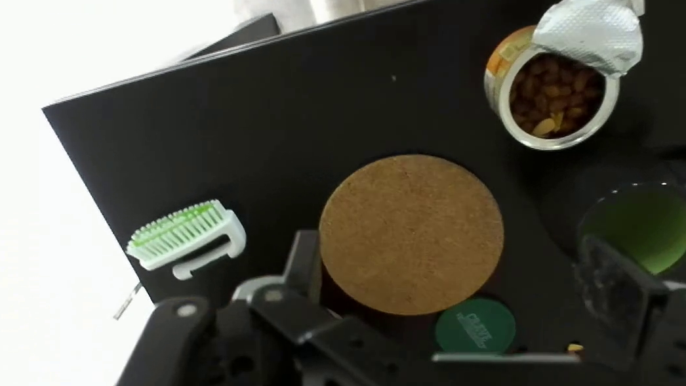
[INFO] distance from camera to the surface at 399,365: 85 millimetres
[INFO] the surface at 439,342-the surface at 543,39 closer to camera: the surface at 543,39
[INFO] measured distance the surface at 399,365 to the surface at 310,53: 352 millimetres
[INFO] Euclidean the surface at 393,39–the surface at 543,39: 120 millimetres
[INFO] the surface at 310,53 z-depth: 403 millimetres
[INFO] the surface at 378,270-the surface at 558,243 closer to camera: the surface at 558,243
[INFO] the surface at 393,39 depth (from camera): 394 millimetres
